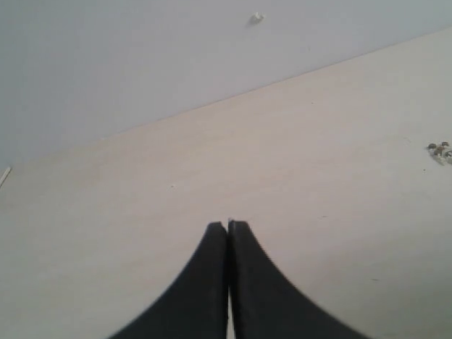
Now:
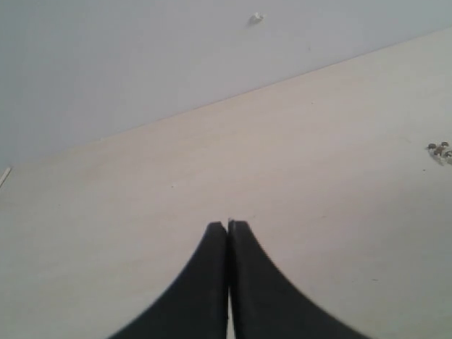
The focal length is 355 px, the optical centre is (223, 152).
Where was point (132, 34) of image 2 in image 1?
[131, 34]
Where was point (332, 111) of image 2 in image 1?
[332, 111]
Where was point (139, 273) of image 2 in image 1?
[138, 273]
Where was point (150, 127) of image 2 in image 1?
[150, 127]
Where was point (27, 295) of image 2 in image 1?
[26, 296]
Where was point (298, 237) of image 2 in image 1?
[298, 237]
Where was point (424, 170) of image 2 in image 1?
[424, 170]
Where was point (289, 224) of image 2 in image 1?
[288, 225]
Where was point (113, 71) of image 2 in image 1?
[112, 71]
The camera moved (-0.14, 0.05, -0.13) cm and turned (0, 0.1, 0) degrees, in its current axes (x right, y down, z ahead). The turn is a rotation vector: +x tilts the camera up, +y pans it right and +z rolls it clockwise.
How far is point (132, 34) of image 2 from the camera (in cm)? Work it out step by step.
In image 1: (131, 34)
Lens distortion: small
Corrected for the turn = (131, 34) rotated by (0, -0.1, 0) degrees = (130, 34)
Shift in x = 130 - 132 = -2 px, too small to triangulate
Depth: about 57.7 cm
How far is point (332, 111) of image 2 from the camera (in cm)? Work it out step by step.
In image 1: (332, 111)
Lens distortion: small
Corrected for the turn = (332, 111) rotated by (0, -0.1, 0) degrees = (331, 111)
Shift in x = 331 - 332 = -1 px, too small to triangulate
Depth: about 54.5 cm
